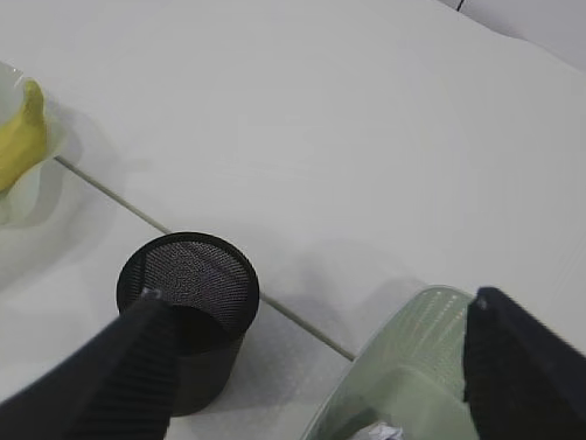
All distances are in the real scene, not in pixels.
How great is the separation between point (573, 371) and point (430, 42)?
0.737m

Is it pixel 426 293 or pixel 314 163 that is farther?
pixel 314 163

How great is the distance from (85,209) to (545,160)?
1.647 ft

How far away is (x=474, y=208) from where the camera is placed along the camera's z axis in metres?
0.588

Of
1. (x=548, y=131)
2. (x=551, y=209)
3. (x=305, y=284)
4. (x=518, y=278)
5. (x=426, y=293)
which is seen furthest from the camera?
(x=548, y=131)

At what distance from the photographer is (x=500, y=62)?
30.16 inches

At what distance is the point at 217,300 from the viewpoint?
42.7cm

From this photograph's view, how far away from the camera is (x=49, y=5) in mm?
636

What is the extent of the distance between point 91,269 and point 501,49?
2.046ft

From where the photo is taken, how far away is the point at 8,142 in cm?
44.9

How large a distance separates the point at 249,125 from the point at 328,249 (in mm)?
163

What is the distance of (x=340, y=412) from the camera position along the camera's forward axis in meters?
0.422

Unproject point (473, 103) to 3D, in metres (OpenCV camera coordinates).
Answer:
(0.224, -0.145, 0.695)

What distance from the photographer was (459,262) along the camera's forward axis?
1.772ft

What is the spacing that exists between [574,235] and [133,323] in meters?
0.591

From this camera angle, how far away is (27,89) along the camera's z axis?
0.454 metres

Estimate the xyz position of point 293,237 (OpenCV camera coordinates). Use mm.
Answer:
(1, 16, 518)

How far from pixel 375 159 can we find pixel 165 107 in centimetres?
22.2

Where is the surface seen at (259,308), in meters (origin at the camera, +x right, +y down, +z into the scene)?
(-0.026, 0.071, 0.469)

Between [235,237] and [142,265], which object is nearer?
[142,265]

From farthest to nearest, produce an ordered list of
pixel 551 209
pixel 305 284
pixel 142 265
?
pixel 551 209
pixel 305 284
pixel 142 265

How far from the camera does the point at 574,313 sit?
1.747 ft

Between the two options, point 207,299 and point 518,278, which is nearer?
point 207,299
